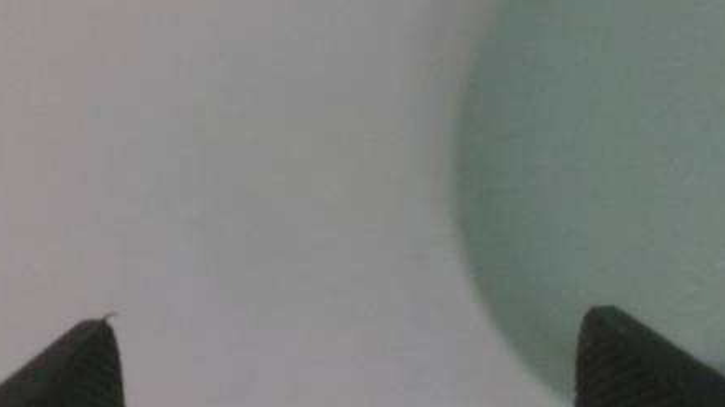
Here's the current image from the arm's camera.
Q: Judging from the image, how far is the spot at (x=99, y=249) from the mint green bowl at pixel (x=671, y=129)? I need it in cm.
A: I'd say 18.2 cm.
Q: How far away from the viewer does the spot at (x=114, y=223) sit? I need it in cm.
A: I'd say 21.7 cm.
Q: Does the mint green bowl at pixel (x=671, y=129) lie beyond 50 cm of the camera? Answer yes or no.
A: no
